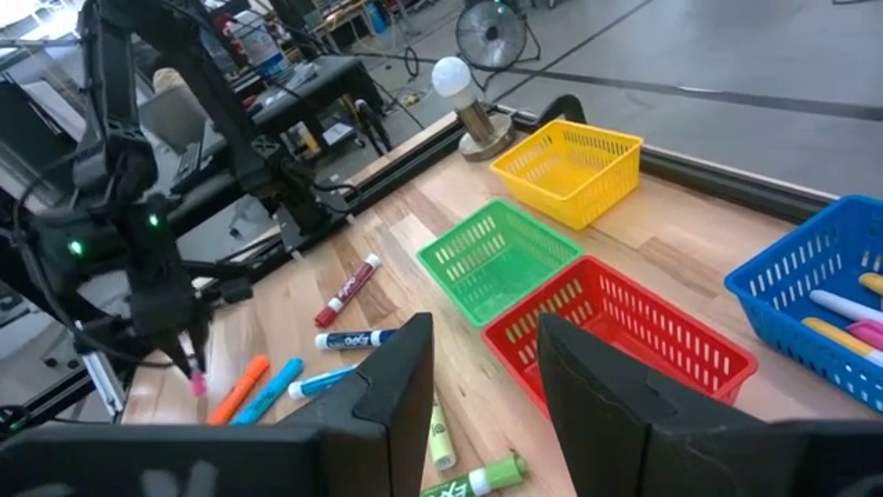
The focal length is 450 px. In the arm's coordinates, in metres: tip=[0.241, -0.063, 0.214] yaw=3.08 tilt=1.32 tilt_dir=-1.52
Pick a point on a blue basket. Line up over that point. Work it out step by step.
Blue basket: pixel (829, 250)
Where the gripper would land: below the image
Offset right in the image ≈ 0.198 m
Offset up in the image ≈ 0.172 m
Image right, in the arm's axes = (cos(yaw), sin(yaw)) = (cos(3.08), sin(3.08)) = (-0.998, 0.062)
Image up, in the arm's axes = (-sin(yaw), cos(yaw)) = (-0.062, -0.998)
Move = offset right × image right + offset up × image up = 0.198 × (-0.998, 0.062) + 0.172 × (-0.062, -0.998) = (-0.208, -0.159) m
Target = tip + move = (0.241, -0.063) + (-0.208, -0.159) = (0.033, -0.222) m
Length of the move = √((-0.208)² + (-0.159)²) = 0.262 m
Lined up already (within 0.02 m)? 0.262 ≥ 0.02, so no
